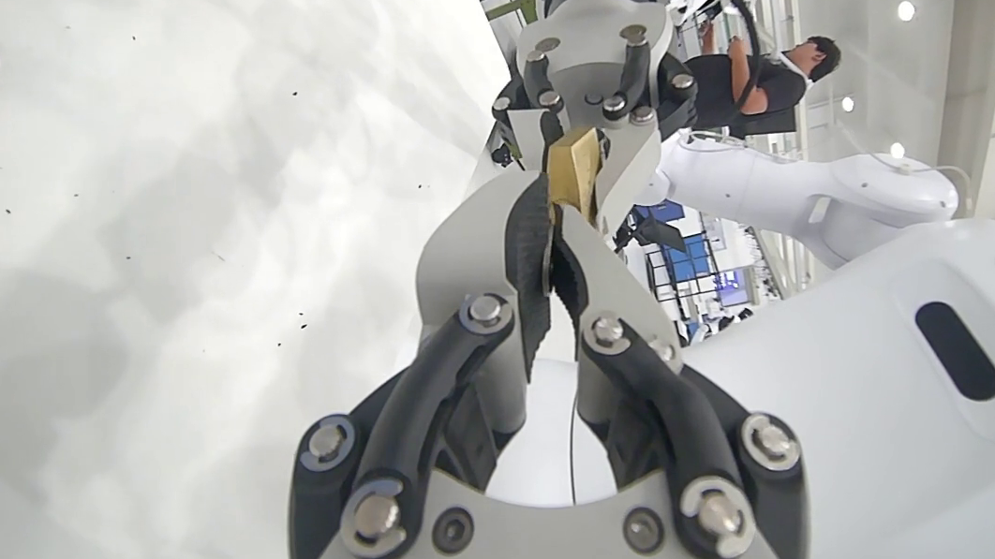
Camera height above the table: 8.2 in
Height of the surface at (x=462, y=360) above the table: 6.5 in
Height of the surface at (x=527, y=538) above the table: 7.1 in
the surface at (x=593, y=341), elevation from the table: 7.3 in
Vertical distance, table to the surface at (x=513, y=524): 7.0 in
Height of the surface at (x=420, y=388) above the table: 6.3 in
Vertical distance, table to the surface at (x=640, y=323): 7.7 in
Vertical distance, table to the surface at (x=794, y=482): 8.5 in
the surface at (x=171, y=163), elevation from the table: 0.0 in
